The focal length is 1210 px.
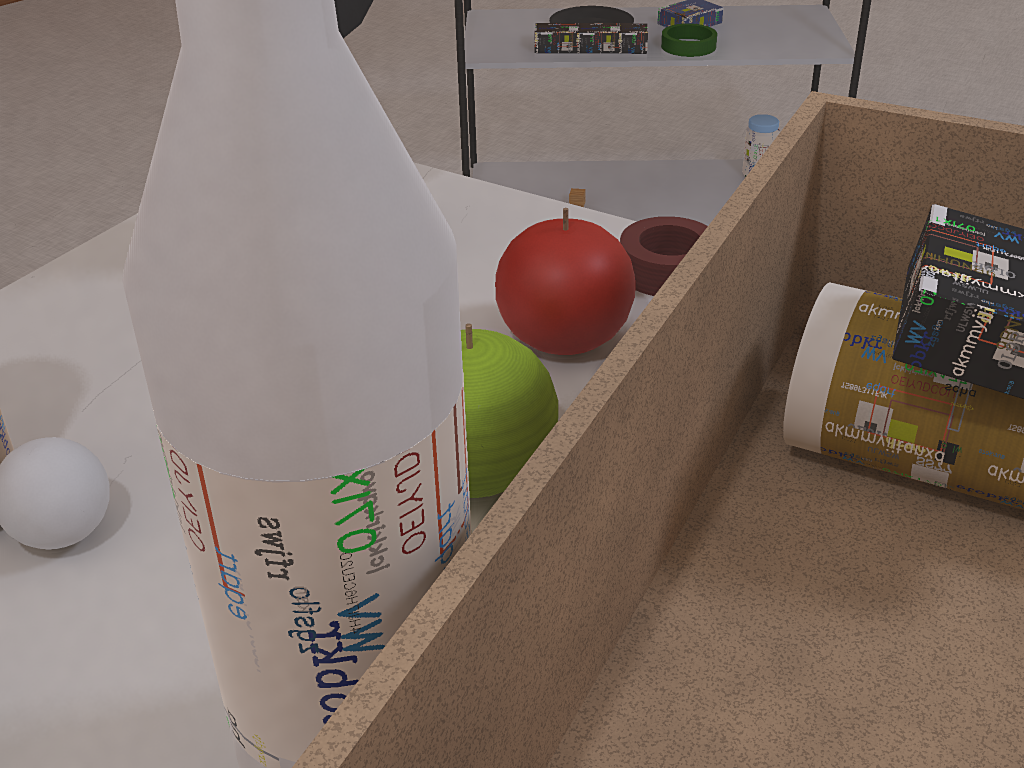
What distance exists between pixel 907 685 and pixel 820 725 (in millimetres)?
36

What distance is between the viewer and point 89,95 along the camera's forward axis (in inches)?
107.98

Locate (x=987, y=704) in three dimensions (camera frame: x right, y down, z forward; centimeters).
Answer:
(15.6, 10.5, 39.8)

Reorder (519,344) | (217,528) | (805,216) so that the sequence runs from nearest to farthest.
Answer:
(217,528), (519,344), (805,216)

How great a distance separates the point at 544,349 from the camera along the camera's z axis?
1.821ft

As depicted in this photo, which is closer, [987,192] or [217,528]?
[217,528]

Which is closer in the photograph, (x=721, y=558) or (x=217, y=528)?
(x=217, y=528)

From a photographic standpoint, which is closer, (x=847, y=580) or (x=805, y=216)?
(x=847, y=580)

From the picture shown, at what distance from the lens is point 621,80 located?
275.9cm

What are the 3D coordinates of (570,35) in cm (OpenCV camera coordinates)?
(9.8, -58.1, 201.9)

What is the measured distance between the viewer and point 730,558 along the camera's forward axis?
45.5cm

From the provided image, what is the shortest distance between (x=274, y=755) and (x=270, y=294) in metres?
0.149

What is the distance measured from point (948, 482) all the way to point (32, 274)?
0.468 meters

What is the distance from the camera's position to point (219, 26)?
232 mm

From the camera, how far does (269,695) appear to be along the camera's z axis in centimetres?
31.6

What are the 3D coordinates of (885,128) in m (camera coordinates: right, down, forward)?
(0.156, -0.106, 0.504)

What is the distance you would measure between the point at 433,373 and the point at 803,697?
0.661 ft

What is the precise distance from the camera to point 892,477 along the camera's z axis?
491mm

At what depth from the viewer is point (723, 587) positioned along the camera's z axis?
1.454 ft

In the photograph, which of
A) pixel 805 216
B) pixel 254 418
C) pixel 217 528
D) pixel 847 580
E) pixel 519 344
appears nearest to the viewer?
pixel 254 418

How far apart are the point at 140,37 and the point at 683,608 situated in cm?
294.9

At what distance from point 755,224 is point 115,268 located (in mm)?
360

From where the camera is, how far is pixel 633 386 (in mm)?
361
